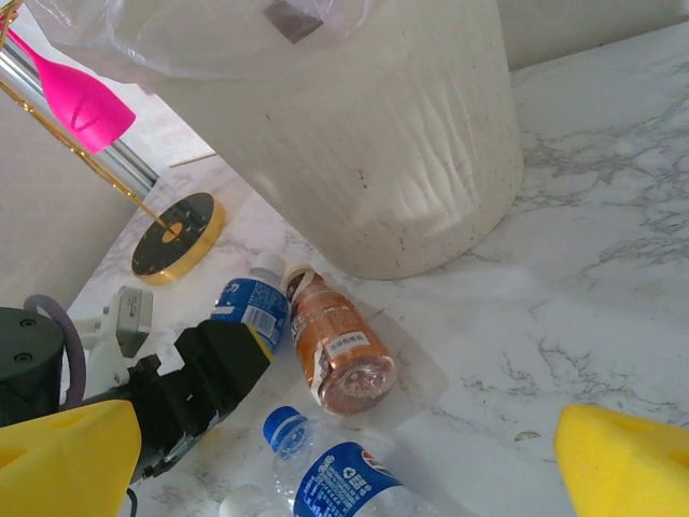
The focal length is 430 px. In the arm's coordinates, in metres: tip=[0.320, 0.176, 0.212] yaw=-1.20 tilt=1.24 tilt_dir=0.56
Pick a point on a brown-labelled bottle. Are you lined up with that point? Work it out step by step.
Brown-labelled bottle: at (336, 347)
Going straight down, the gripper lands: below the picture
Error right in the picture: about -0.078 m
Error up in the picture: about 0.115 m
Picture right, in the arm's axes = (cos(yaw), sin(yaw)) = (cos(-1.20), sin(-1.20)) = (0.362, -0.932)
Picture up, in the arm's axes = (-sin(yaw), cos(yaw)) = (0.932, 0.362)
Move = error right * picture right + error up * picture up = -0.078 * (0.362, -0.932) + 0.115 * (0.932, 0.362) = (0.079, 0.114) m
Target = tip + move = (0.320, 0.176) + (0.079, 0.114) = (0.399, 0.290) m
Distance to move = sqrt(0.079^2 + 0.114^2) = 0.139 m
Lined up (within 0.02 m)? 0.139 >= 0.02, so no
